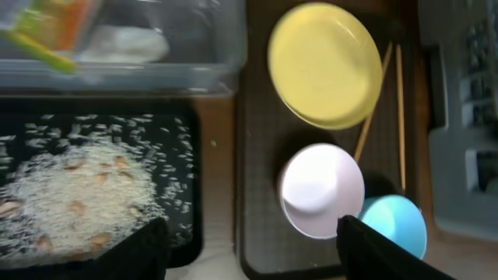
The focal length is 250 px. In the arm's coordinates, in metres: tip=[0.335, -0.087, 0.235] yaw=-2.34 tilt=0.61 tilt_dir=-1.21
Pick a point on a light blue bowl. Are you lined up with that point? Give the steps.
Light blue bowl: at (391, 215)
Where the gripper would land, going straight down: (195, 181)
Offset right in the picture ≈ 0.300 m
Offset up in the picture ≈ -0.054 m
Picture right, in the arm's axes = (cos(yaw), sin(yaw)) = (cos(-2.34), sin(-2.34)) = (-0.696, -0.718)
Picture up, in the arm's axes = (-sin(yaw), cos(yaw)) = (0.718, -0.696)
Move = offset right · picture right + offset up · picture up = 0.300 · (-0.696, -0.718) + (-0.054) · (0.718, -0.696) = (-0.248, -0.178) m
Target = tip + move = (0.335, -0.087) + (-0.248, -0.178) = (0.087, -0.265) m
Distance to move = √((-0.248)² + (-0.178)²) = 0.305 m
Lined up (within 0.02 m)? 0.305 ≥ 0.02, so no
